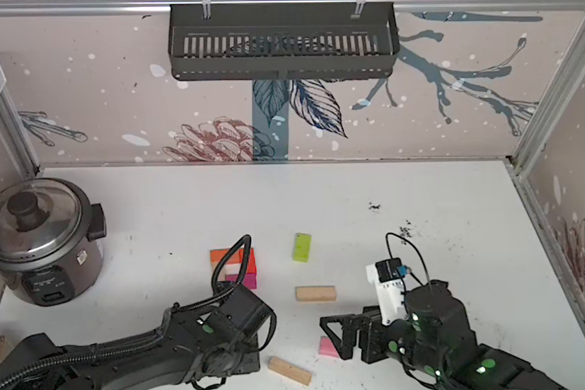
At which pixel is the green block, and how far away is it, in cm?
(302, 243), 109.0 cm
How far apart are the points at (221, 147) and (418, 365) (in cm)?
72.6
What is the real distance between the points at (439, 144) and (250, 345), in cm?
73.1
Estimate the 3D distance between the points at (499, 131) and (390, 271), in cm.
67.9
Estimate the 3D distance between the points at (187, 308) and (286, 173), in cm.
62.7
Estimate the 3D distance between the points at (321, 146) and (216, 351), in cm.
71.7
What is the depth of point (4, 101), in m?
1.122
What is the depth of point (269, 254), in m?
1.072
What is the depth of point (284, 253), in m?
1.065
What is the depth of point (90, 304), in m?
0.995
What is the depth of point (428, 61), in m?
1.079
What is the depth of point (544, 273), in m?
1.046
